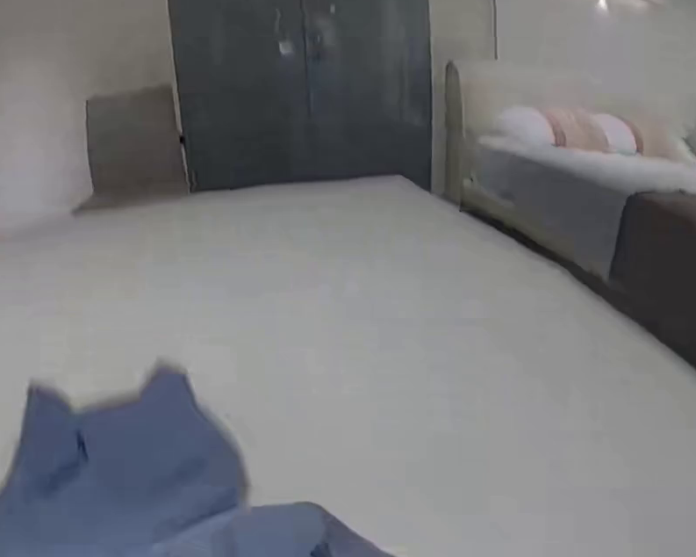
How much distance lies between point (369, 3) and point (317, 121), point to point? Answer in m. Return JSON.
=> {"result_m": 0.76}
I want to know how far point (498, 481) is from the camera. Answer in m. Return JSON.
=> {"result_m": 0.34}
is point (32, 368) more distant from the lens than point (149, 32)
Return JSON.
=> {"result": false}
